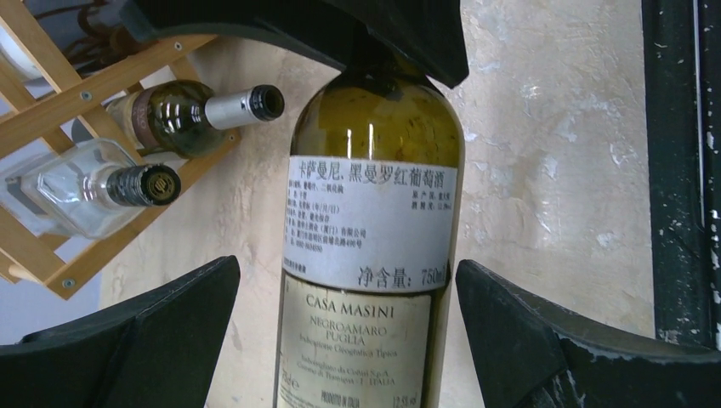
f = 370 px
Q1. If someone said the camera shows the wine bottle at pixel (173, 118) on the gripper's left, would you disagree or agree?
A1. agree

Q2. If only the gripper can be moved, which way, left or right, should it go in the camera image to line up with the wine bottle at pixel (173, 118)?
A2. left

